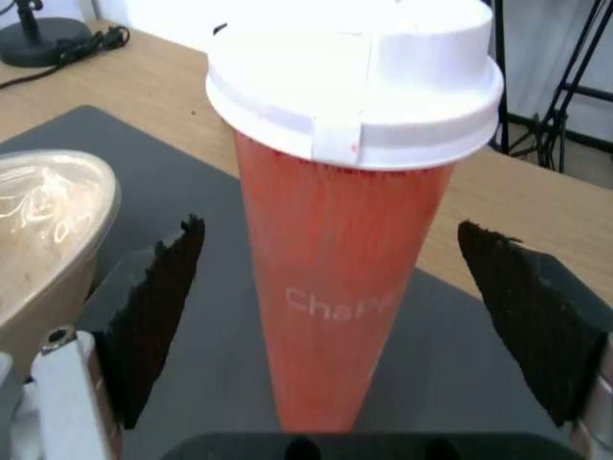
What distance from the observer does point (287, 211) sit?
0.286ft

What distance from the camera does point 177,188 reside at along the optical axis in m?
0.35

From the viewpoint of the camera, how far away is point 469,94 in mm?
75

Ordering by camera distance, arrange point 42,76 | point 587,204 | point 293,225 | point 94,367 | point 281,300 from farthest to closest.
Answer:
point 42,76, point 587,204, point 281,300, point 293,225, point 94,367

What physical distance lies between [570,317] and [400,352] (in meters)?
0.18

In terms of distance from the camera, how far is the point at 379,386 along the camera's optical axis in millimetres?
229

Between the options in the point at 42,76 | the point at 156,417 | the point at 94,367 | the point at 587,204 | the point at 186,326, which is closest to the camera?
the point at 94,367

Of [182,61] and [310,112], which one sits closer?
[310,112]

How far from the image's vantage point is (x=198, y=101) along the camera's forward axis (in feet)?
1.59

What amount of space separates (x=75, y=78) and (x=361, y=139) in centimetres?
63.4

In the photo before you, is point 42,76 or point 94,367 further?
point 42,76

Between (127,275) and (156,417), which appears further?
(156,417)

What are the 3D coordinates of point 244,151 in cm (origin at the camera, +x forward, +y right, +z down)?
(9.0, -1.8, -1.7)

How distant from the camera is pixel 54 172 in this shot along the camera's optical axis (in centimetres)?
25.6

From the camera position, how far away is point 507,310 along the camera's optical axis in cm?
9.9

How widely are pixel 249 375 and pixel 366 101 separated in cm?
19.8

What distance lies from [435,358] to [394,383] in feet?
0.13

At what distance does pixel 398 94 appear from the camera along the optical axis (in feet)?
0.24

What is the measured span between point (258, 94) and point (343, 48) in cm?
2.2

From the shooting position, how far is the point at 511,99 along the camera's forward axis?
236.4cm

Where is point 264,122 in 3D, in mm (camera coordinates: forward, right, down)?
(74, -10, -19)

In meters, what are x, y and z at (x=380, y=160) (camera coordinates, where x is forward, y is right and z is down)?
(0.070, 0.016, -0.012)

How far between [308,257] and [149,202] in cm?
30.0
